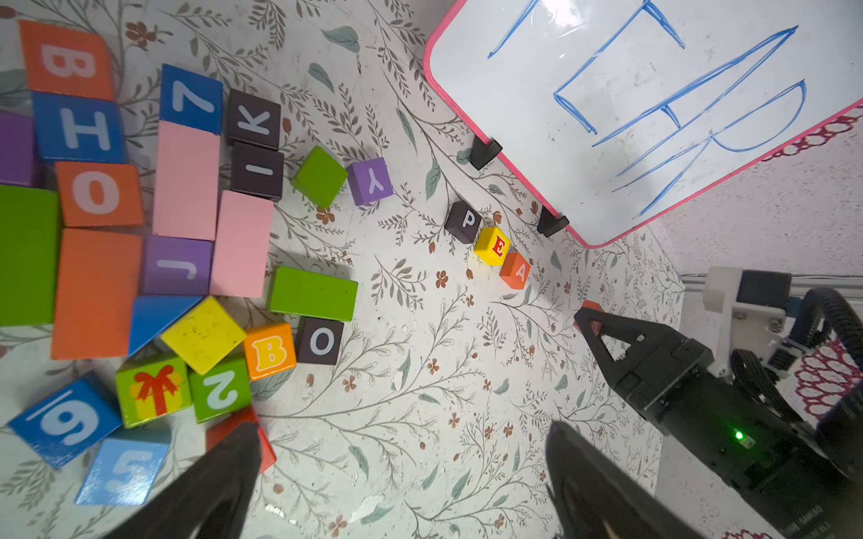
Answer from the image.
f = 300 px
**Question:** How long is the pink bar at pixel (187, 161) in reality? Tell me briefly.
**Answer:** Looks like 6.0 cm.

**Question:** Guess the length of the green block at pixel (307, 294). Tell me briefly.
**Answer:** 5.9 cm, roughly.

**Question:** What's farther from the viewpoint: the pink bar at pixel (187, 161) or the green block at pixel (307, 294)? Tell me briefly.
**Answer:** Probably the green block.

